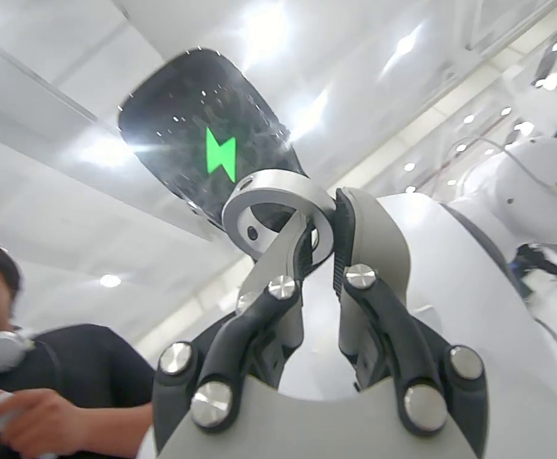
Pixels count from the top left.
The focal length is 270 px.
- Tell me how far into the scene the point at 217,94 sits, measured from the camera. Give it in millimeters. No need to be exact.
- 301 mm
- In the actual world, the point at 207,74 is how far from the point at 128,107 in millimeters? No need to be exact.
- 92 mm
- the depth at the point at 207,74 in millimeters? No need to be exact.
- 298 mm
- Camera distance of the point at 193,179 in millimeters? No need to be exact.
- 324 mm
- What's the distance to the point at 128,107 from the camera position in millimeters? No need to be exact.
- 316 mm
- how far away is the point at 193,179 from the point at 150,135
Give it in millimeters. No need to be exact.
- 64 mm
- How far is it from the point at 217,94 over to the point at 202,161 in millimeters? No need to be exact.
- 76 mm
